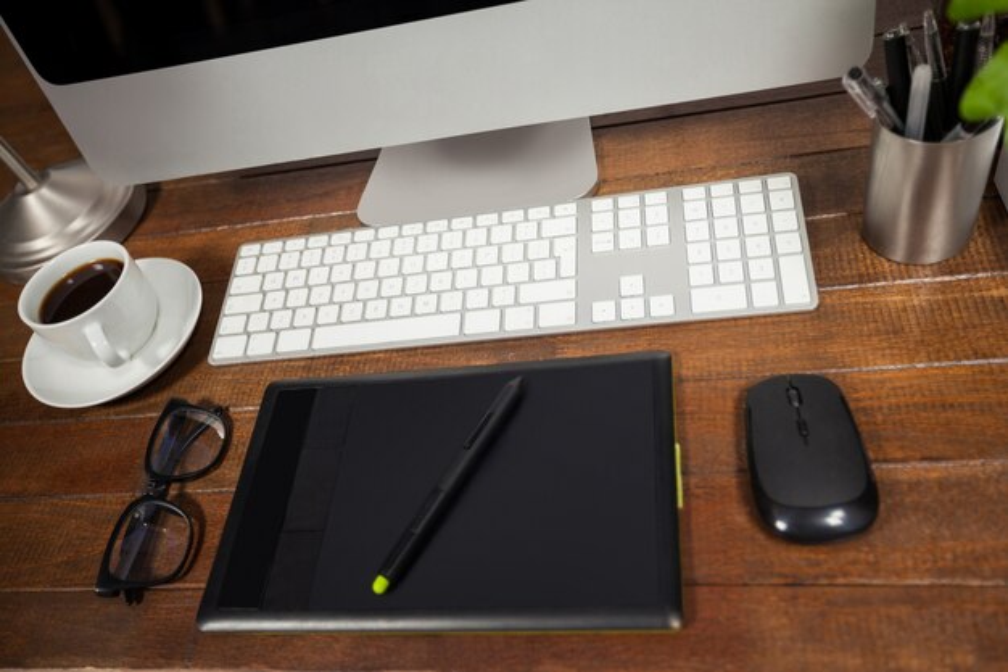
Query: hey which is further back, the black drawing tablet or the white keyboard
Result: white keyboard
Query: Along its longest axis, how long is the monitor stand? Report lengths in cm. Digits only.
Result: 17.4
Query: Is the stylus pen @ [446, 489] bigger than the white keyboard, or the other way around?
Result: white keyboard
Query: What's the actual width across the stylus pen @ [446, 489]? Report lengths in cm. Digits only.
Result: 1.2
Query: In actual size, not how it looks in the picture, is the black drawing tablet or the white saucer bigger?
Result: black drawing tablet
